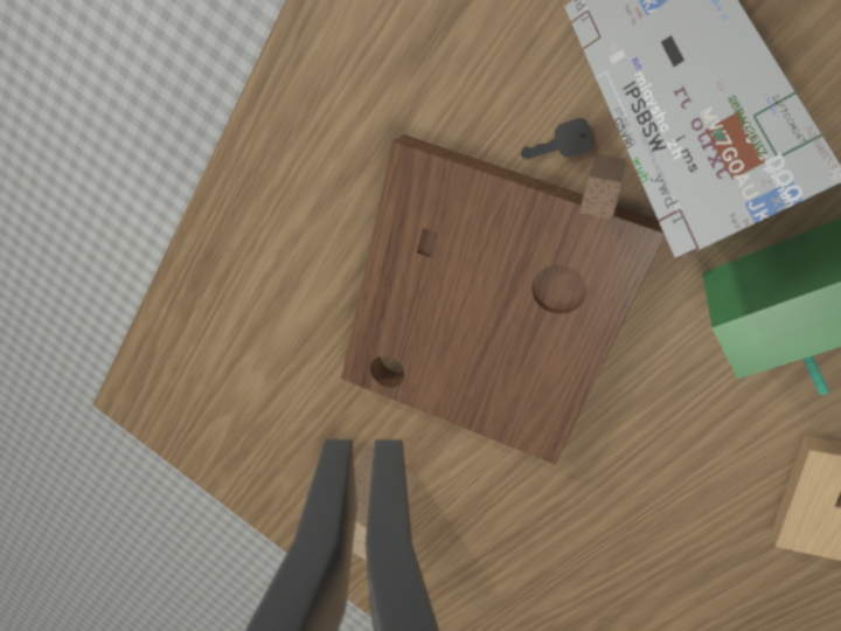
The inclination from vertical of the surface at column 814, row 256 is 0 degrees.
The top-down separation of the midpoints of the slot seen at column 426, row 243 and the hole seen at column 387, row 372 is 4in.
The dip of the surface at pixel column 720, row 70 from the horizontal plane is 44 degrees.
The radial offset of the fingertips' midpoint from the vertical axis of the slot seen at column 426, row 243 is 4in.
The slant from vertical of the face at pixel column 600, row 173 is 1 degree.
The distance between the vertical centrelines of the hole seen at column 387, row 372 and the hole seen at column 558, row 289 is 6in.
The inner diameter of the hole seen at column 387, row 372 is 1in.
